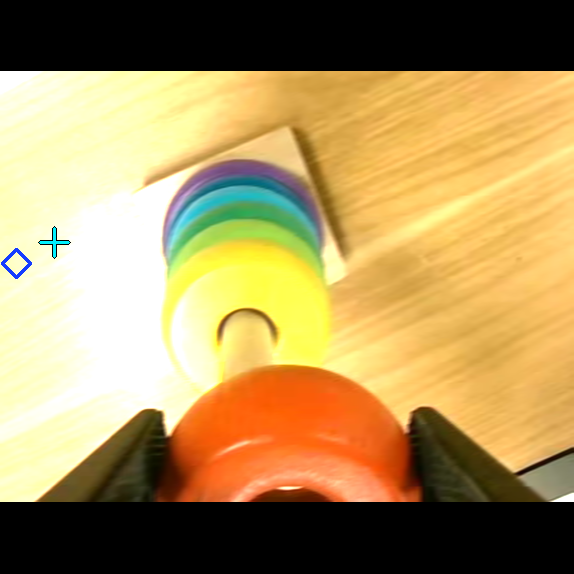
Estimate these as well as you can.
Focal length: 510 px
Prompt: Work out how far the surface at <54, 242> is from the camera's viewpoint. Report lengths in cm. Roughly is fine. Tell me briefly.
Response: About 27 centimeters from the camera.

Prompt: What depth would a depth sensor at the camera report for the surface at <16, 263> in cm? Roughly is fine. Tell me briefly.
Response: Maybe 27 centimeters.

